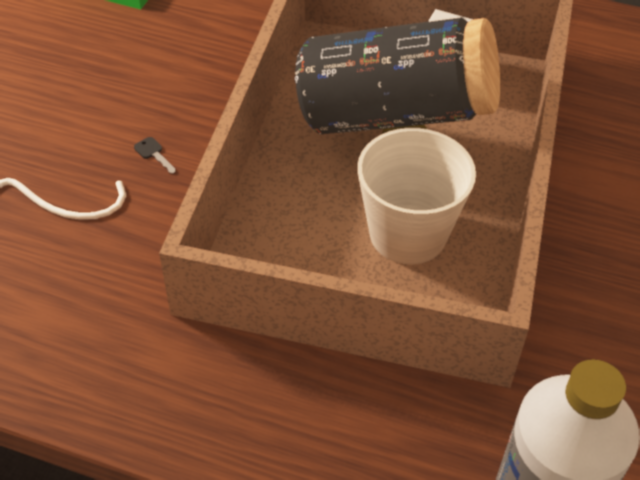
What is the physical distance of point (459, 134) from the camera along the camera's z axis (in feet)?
2.86

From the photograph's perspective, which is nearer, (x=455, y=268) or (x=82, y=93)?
(x=455, y=268)

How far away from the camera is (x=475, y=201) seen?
0.82m

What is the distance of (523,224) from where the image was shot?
0.76 metres

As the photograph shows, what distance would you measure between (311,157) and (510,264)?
197 mm

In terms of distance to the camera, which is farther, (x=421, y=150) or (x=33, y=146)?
(x=33, y=146)

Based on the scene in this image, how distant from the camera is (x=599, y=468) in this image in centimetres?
54.3

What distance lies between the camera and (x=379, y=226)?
746mm

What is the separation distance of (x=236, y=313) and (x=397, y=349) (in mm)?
121

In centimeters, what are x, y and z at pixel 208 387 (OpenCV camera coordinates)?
(-8.1, 10.7, 70.6)

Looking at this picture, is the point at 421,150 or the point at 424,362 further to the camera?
the point at 421,150

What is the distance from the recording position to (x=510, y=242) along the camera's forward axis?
792mm

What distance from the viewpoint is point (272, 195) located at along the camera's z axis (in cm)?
82.2

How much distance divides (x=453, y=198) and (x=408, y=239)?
0.06 m

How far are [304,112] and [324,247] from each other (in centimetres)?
11.1

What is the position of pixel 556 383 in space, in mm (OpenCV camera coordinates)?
(137, 83, 565)

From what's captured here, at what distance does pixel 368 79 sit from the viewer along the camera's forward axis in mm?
764

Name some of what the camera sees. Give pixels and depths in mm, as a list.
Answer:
- key [153,151]: 853 mm
- jar [399,76]: 755 mm
